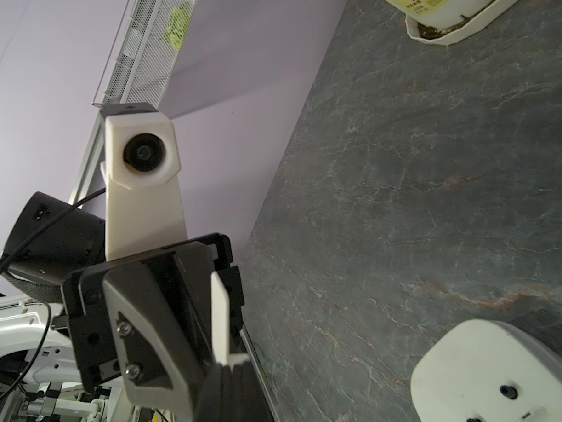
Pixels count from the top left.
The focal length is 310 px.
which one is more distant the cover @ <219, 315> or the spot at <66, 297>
The spot at <66, 297> is farther.

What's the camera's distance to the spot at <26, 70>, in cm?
Approximately 50.7 centimeters.

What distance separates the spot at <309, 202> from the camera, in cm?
Somewhere near 54.4 centimeters.

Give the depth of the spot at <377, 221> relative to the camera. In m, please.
It's roughly 0.404 meters from the lens.

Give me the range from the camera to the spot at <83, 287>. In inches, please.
Approximately 5.7 inches.

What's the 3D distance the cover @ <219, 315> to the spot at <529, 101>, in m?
They're about 0.330 meters apart.

